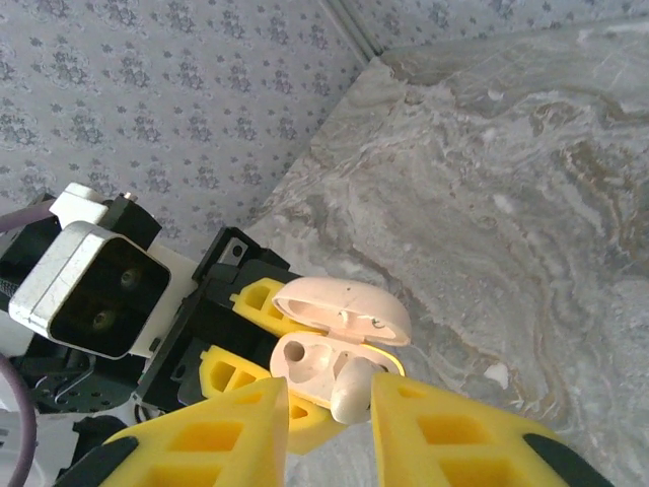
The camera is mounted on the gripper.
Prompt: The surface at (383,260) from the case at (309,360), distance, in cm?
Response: That's roughly 34.2 cm.

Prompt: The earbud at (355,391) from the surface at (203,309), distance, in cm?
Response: That's roughly 9.0 cm.

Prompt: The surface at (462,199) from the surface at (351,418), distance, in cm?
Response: That's roughly 37.6 cm.

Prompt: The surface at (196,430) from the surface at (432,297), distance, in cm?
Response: That's roughly 36.6 cm.

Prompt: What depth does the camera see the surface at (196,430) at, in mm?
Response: Roughly 71 mm from the viewpoint.

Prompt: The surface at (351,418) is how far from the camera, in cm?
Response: 12.6 cm from the camera.

